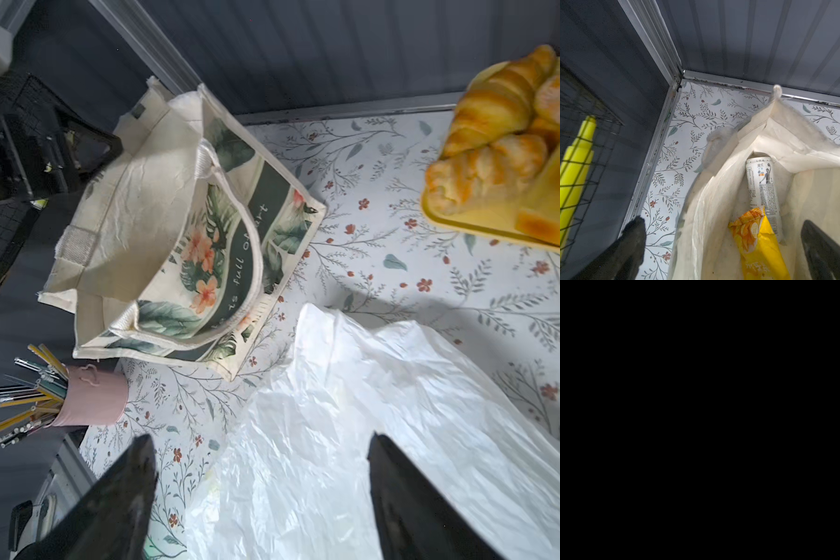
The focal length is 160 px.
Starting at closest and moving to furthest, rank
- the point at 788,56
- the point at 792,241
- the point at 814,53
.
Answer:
1. the point at 792,241
2. the point at 814,53
3. the point at 788,56

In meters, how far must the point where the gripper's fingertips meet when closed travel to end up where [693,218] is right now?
0.047

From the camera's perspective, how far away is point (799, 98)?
377 mm

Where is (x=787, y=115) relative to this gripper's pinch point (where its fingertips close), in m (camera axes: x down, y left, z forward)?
(-0.071, -0.062, 0.033)

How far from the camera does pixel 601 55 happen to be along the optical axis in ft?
0.936

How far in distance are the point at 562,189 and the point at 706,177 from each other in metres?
0.097

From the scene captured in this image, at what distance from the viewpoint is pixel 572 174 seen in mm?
124

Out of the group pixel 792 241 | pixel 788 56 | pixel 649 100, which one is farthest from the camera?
pixel 649 100

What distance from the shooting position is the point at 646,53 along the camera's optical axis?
1.276 feet

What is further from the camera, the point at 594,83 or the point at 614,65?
the point at 614,65

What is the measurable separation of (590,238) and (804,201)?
407mm

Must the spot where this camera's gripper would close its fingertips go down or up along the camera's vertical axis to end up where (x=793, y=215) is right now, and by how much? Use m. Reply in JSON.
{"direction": "down", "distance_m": 0.077}

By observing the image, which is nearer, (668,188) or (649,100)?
(668,188)

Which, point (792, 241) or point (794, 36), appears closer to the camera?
point (792, 241)

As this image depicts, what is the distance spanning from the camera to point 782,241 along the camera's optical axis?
26.4 centimetres

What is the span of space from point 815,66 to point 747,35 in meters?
0.170

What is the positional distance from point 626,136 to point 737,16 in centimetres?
32.5

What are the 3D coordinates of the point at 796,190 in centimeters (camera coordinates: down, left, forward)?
(9.1, -18.6, 27.7)

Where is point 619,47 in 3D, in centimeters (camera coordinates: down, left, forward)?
(-16.1, 14.5, 31.6)

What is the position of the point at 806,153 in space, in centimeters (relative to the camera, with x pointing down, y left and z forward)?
(1.4, -11.6, 15.4)

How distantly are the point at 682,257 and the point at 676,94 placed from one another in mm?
402

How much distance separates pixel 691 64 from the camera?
1.516ft

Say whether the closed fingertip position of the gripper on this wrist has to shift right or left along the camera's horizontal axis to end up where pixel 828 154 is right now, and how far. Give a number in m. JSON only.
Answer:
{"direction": "right", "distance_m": 0.104}

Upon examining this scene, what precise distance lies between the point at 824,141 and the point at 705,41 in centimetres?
34.7

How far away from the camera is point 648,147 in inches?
18.18

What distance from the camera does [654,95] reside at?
0.447m

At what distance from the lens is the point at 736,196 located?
0.333 m
